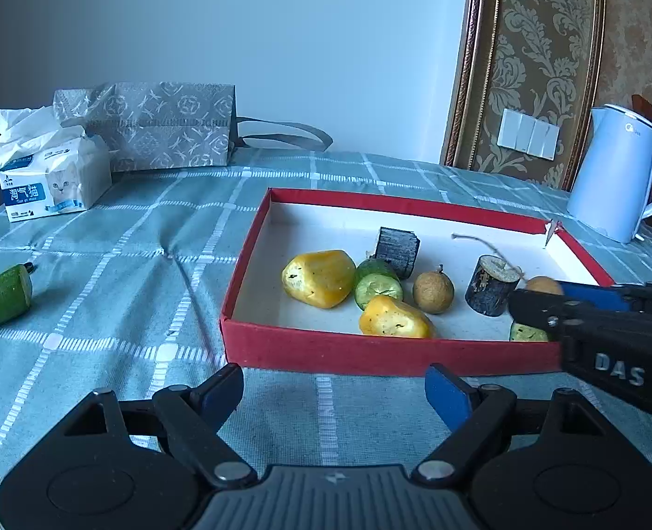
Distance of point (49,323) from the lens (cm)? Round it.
Point (49,323) sits about 18 cm away.
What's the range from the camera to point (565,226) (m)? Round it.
Looks like 0.45 m.
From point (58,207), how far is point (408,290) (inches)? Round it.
Estimated: 15 in.
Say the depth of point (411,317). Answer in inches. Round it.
7 in.
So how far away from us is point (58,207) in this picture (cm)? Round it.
About 31 cm.
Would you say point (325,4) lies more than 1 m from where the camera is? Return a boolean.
False
